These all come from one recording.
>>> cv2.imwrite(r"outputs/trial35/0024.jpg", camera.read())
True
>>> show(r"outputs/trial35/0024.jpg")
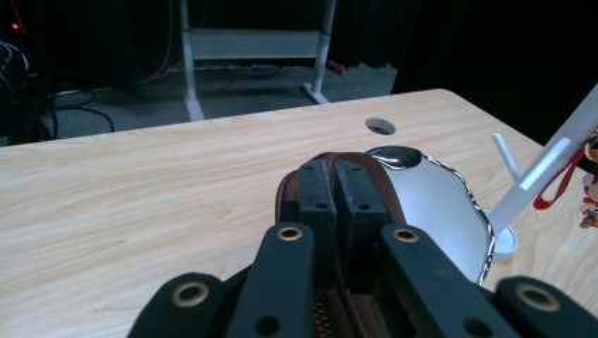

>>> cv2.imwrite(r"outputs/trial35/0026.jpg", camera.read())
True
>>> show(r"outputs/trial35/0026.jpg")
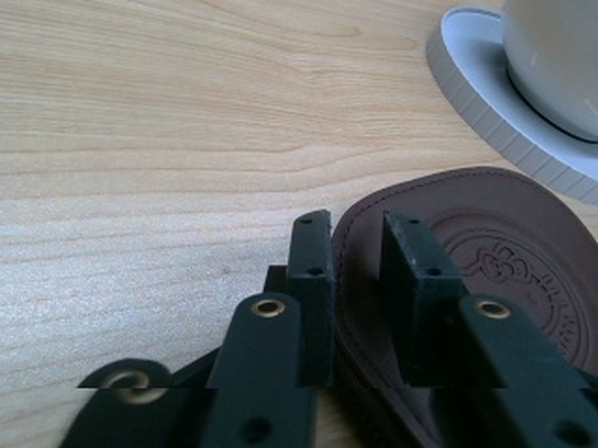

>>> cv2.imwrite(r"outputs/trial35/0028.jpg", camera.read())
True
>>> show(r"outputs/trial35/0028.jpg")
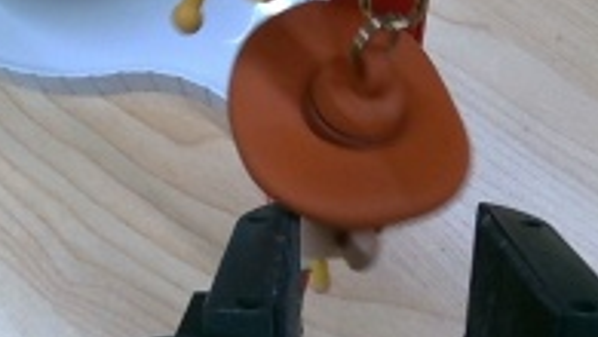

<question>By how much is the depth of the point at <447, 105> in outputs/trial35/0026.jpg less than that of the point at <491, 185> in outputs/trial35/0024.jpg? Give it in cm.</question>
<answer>19.2cm</answer>
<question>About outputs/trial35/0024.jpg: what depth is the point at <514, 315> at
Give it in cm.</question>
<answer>5.3cm</answer>
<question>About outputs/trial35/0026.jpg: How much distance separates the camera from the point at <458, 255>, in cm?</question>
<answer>11.7cm</answer>
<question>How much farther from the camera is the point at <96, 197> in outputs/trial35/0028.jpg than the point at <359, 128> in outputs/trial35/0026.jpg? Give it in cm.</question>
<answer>6.0cm</answer>
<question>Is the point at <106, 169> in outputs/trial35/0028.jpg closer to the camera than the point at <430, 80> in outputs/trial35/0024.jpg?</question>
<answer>yes</answer>
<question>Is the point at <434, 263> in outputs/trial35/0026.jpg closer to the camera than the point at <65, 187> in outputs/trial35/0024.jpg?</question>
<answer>yes</answer>
